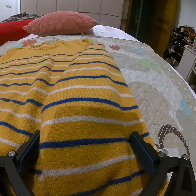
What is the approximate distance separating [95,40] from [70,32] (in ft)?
0.657

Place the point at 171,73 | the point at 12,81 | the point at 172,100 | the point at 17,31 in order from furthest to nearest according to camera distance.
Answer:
1. the point at 17,31
2. the point at 171,73
3. the point at 172,100
4. the point at 12,81

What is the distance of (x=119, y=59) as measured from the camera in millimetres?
262

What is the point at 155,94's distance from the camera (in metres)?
0.175

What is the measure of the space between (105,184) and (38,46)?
1.374ft

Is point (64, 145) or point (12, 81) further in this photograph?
point (12, 81)

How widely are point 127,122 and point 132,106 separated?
27 mm

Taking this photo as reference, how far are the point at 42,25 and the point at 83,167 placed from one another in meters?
0.626

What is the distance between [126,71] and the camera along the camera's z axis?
21.7 centimetres

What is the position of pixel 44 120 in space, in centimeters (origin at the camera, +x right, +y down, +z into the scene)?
(-5.0, 2.1, 8.5)

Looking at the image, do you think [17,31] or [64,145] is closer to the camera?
[64,145]

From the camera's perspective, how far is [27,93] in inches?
4.84

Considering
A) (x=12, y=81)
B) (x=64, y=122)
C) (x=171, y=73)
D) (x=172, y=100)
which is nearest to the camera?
(x=64, y=122)

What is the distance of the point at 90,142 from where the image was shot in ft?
0.250

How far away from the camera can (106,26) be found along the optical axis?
0.940 m

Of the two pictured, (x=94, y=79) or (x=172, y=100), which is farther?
(x=172, y=100)

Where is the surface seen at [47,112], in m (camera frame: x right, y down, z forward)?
(-0.048, 0.014, 0.090)

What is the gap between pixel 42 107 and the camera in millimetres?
111

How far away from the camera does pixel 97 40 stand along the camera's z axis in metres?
0.385

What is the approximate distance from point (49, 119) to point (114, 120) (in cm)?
6.1

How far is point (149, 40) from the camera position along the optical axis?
2.328 m

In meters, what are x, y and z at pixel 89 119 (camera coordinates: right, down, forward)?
(-0.007, 0.019, 0.088)

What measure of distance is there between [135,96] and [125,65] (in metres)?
0.111
